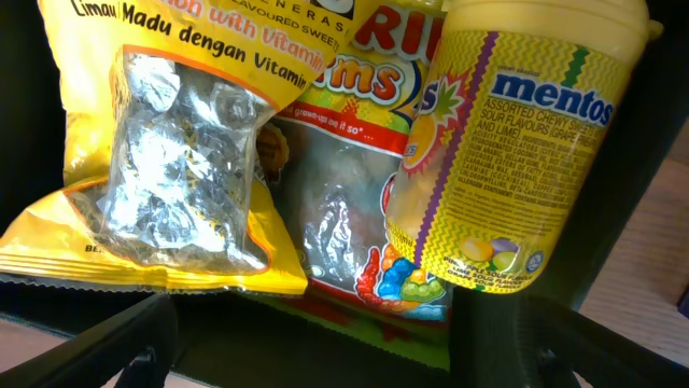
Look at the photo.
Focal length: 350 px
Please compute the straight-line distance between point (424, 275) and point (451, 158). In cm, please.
7
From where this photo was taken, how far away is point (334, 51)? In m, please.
0.12
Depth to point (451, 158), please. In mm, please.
97
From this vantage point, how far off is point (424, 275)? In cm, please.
15
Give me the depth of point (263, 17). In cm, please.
10
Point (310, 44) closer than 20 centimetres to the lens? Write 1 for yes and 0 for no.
1
